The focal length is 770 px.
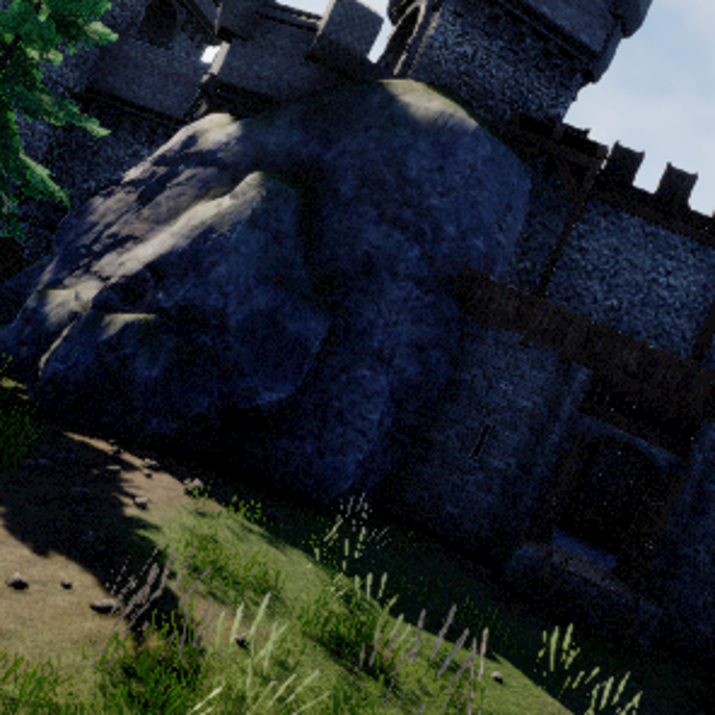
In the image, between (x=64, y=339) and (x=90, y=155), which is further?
(x=90, y=155)

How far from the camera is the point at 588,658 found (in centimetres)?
1287

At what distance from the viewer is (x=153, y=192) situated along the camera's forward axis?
18.5 meters

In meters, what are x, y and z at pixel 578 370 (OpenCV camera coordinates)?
(5.02, 0.26, 16.91)

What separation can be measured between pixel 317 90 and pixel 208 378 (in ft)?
30.4

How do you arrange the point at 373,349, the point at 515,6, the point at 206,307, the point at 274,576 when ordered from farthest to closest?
the point at 515,6
the point at 373,349
the point at 206,307
the point at 274,576

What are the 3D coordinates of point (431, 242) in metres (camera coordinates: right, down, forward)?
(1.79, -2.72, 17.75)

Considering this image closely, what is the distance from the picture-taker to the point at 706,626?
1631 cm

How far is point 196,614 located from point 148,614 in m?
0.51

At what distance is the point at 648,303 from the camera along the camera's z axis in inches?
925

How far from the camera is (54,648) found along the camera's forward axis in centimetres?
735

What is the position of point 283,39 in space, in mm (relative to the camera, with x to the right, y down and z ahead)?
(-1935, -8821, 21219)

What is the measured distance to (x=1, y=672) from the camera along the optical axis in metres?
6.71

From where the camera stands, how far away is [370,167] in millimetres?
18424

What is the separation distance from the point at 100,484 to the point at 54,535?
2.26 metres

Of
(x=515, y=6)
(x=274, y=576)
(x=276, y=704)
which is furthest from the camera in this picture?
(x=515, y=6)

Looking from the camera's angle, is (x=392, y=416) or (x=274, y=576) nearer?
(x=274, y=576)

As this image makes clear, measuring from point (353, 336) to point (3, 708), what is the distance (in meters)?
11.2

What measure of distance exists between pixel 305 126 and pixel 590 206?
32.9ft

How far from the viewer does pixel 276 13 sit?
2128 centimetres

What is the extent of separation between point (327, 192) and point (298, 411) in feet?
17.8

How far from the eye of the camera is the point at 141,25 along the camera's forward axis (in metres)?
38.8

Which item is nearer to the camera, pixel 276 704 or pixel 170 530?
pixel 276 704
